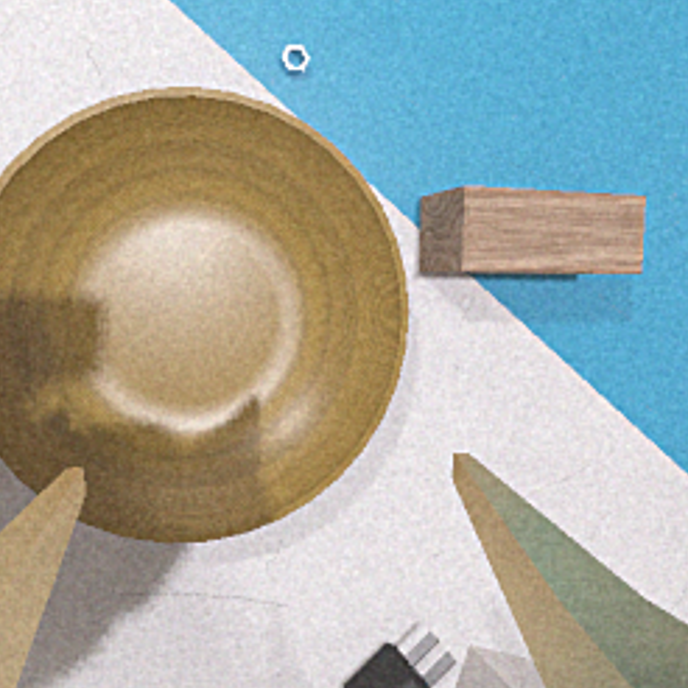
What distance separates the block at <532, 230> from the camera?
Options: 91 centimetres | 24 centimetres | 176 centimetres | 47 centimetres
24 centimetres
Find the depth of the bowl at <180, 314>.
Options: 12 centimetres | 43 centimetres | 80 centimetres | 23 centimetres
23 centimetres
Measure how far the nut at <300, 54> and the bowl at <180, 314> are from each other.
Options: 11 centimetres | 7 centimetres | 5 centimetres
11 centimetres
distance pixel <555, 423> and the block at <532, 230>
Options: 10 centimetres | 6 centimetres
10 centimetres
